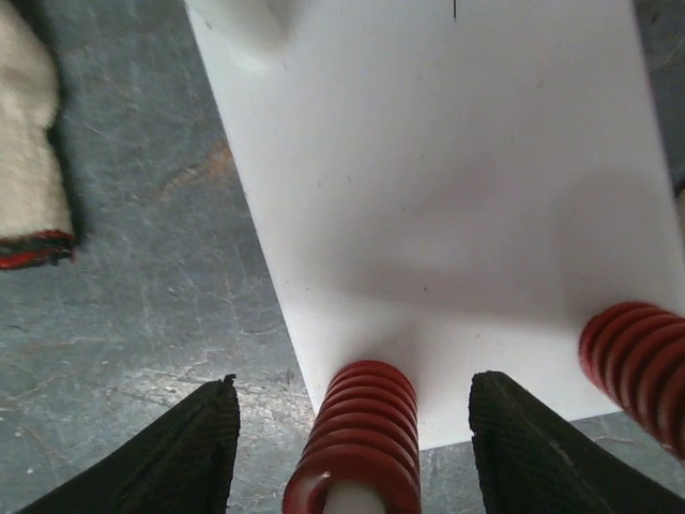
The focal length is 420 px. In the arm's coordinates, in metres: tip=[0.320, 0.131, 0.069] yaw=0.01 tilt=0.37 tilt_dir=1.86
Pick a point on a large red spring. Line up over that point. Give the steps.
Large red spring: pixel (362, 441)
Going straight down, the gripper lands at: (358, 344)
Error right in the picture ~ 0.004 m
Error up in the picture ~ -0.008 m
Picture right, in the arm's axes = (cos(yaw), sin(yaw)) = (cos(0.01), sin(0.01)) = (1.000, 0.010)
Picture up, in the arm's axes = (-sin(yaw), cos(yaw)) = (-0.010, 1.000)
Move = error right * picture right + error up * picture up = 0.004 * (1.000, 0.010) + (-0.008) * (-0.010, 1.000) = (0.004, -0.008) m
Goal = tip + move = (0.320, 0.131) + (0.004, -0.008) = (0.324, 0.123) m
Distance to move = sqrt(0.004**2 + (-0.008)**2) = 0.009 m
Lined up to begin with (within 0.02 m)? 0.009 < 0.02, so yes
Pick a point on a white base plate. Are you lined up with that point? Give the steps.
White base plate: pixel (457, 190)
Going straight down, the gripper lands at: (358, 344)
Error right in the picture ~ 0.029 m
Error up in the picture ~ 0.049 m
Picture right, in the arm's axes = (cos(yaw), sin(yaw)) = (cos(0.01), sin(0.01)) = (1.000, 0.010)
Picture up, in the arm's axes = (-sin(yaw), cos(yaw)) = (-0.010, 1.000)
Move = error right * picture right + error up * picture up = 0.029 * (1.000, 0.010) + 0.049 * (-0.010, 1.000) = (0.029, 0.049) m
Goal = tip + move = (0.320, 0.131) + (0.029, 0.049) = (0.349, 0.180) m
Distance to move = sqrt(0.029**2 + 0.049**2) = 0.057 m
Lined up (within 0.02 m)? 0.057 >= 0.02, so no
